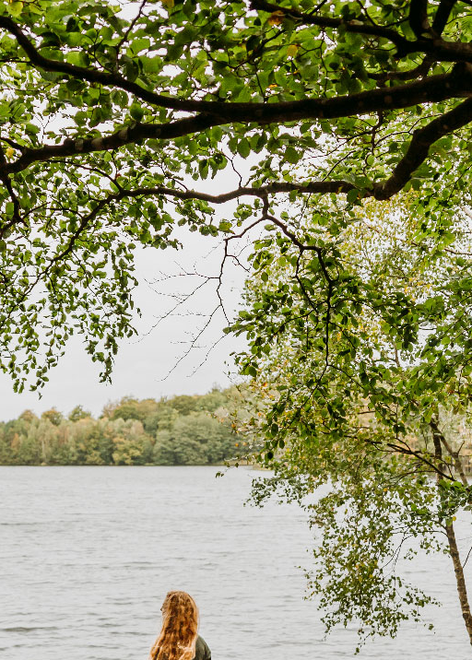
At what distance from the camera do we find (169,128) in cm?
374

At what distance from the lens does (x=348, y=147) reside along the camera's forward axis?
6507 millimetres

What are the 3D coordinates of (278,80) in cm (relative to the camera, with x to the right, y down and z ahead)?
(20, -122, 466)

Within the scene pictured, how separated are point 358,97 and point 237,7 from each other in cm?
100

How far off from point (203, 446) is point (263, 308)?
39227 millimetres

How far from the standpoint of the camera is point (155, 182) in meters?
5.51

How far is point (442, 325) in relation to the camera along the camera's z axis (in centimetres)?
602

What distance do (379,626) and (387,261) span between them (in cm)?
606

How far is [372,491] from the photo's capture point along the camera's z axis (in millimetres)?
13876

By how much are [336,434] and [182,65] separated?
3489 millimetres

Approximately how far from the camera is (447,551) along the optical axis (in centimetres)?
1484

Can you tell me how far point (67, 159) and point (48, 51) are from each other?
138 cm

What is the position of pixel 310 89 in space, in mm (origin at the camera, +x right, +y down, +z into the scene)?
(364, -1210, 4797)

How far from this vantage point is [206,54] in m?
4.36

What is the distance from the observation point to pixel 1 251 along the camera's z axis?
6095mm

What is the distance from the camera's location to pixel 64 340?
21.8ft

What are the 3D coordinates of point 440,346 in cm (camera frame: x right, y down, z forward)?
(156, 16, 699)

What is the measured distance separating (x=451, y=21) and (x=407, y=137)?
996 millimetres
